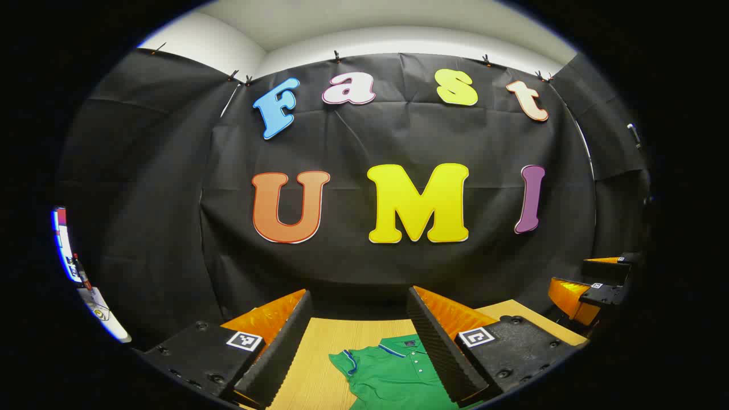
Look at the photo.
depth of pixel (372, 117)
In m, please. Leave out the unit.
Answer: 0.470
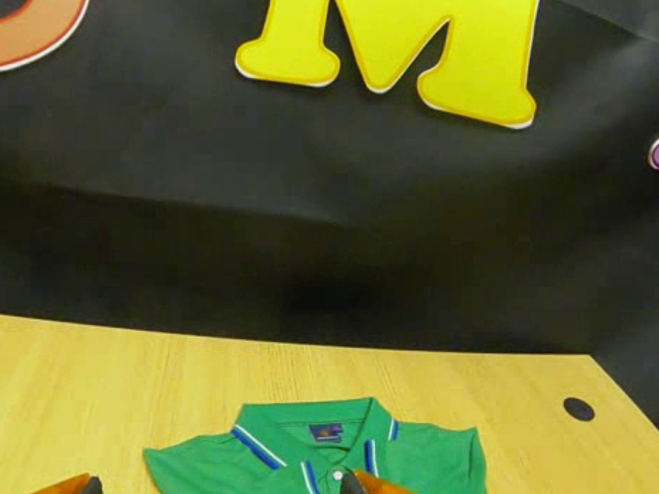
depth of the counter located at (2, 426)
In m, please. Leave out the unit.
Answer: 0.274
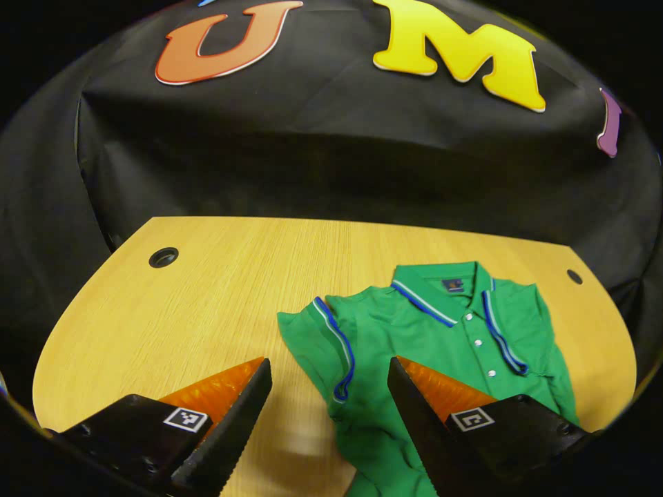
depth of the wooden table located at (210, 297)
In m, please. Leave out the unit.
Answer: 0.209
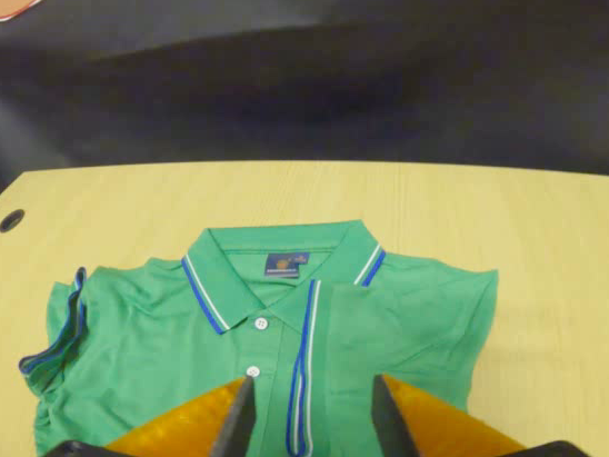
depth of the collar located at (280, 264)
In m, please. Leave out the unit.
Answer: 0.288
